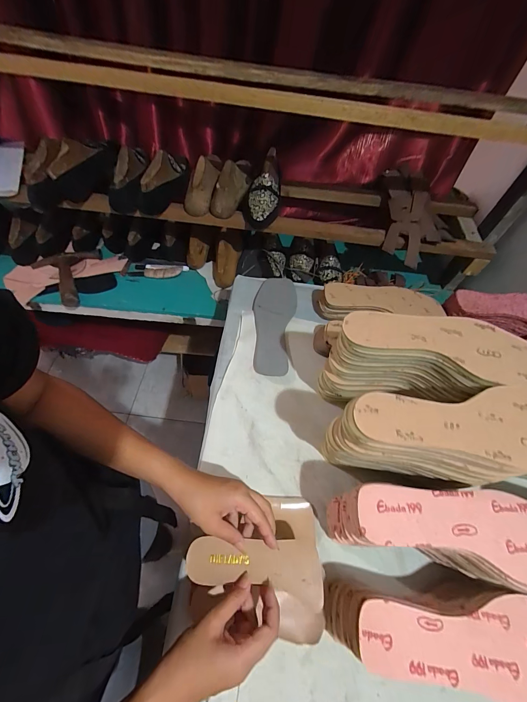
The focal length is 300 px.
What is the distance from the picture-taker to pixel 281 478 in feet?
1.492

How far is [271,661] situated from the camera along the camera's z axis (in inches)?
13.75

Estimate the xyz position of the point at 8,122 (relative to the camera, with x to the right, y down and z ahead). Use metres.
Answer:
(-0.622, -0.558, 0.738)

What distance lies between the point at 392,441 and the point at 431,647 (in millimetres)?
211

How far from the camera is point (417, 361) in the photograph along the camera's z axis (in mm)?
378

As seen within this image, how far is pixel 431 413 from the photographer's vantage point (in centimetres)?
30.5

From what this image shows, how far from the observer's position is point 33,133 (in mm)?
746

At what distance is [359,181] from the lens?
0.836m

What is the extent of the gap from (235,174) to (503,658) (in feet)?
2.894

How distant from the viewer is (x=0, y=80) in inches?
26.46

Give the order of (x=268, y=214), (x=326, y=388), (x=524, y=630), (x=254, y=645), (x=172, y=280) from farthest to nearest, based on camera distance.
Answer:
(x=172, y=280) > (x=268, y=214) > (x=326, y=388) > (x=524, y=630) > (x=254, y=645)

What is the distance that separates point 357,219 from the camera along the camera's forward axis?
902 millimetres

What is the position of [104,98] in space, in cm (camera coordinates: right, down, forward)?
(-39.7, -63.2, 75.7)

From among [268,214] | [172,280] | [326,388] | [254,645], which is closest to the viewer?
[254,645]

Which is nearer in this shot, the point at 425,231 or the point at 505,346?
the point at 505,346

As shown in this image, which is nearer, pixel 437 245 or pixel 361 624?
pixel 361 624

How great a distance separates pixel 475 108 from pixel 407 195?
188mm

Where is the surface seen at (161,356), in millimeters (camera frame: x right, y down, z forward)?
(-477, 25, 1415)

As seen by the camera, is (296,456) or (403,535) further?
(296,456)

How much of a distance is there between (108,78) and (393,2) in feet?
1.713

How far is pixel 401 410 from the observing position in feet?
0.999

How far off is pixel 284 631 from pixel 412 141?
0.992 m

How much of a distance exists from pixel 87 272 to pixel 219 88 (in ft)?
1.889
